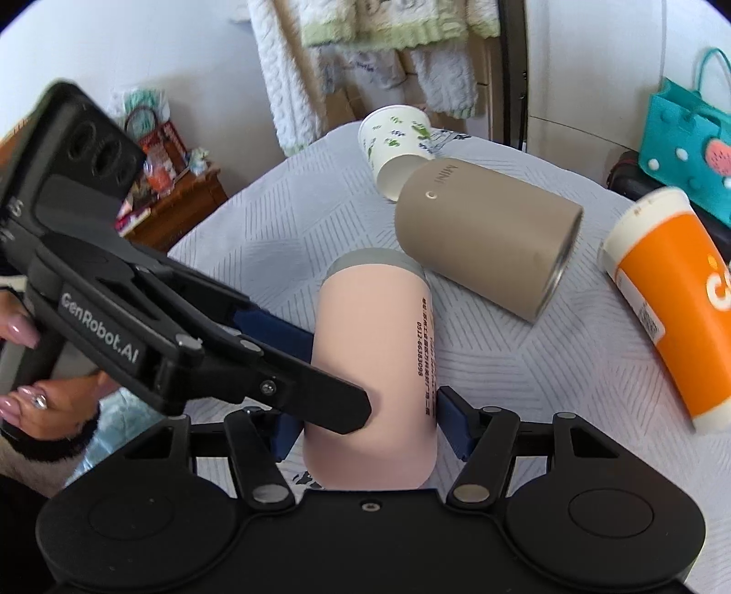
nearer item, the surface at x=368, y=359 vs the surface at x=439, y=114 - The surface at x=368, y=359
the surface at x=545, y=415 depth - 16.8 cm
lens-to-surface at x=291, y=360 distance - 10.3 cm
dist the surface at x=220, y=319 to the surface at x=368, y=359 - 10.1 cm
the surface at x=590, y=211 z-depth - 25.0 cm
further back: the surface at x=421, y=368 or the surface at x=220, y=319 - The surface at x=220, y=319
